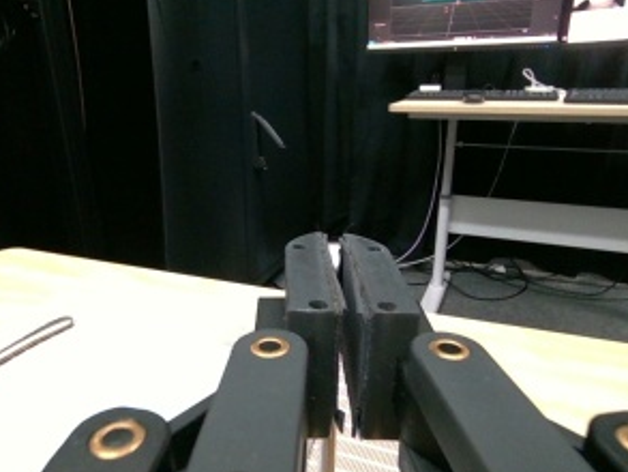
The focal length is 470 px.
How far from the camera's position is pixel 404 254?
2006 mm

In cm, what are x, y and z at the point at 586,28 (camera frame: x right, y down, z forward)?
(80.6, -61.4, 142.0)

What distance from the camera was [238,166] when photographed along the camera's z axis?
5.002 feet

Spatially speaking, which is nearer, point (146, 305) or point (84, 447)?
point (84, 447)

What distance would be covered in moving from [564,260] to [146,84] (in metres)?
1.660

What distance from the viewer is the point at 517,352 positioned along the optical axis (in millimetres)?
385

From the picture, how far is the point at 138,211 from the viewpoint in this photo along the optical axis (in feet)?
4.843

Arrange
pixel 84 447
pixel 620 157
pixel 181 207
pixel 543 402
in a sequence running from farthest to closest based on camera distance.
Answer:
pixel 620 157 > pixel 181 207 > pixel 543 402 > pixel 84 447

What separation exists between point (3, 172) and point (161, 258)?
51.7cm

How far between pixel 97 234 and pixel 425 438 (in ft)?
5.340

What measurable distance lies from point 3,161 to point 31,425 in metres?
1.262

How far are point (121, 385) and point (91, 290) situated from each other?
0.194m

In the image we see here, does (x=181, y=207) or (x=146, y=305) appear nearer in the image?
(x=146, y=305)

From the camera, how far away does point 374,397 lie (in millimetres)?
78

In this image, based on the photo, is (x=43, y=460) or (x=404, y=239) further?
(x=404, y=239)

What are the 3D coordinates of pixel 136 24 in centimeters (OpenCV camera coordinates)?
(-49.0, -58.1, 126.2)

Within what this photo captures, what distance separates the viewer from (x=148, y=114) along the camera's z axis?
1346 mm

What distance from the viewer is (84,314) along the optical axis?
45.4cm

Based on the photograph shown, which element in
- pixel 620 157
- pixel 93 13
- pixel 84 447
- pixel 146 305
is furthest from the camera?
pixel 620 157

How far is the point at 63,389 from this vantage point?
0.343 metres

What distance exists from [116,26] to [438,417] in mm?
1480

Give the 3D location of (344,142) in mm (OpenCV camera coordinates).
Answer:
(128, -405, 2042)

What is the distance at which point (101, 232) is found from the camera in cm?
153.0
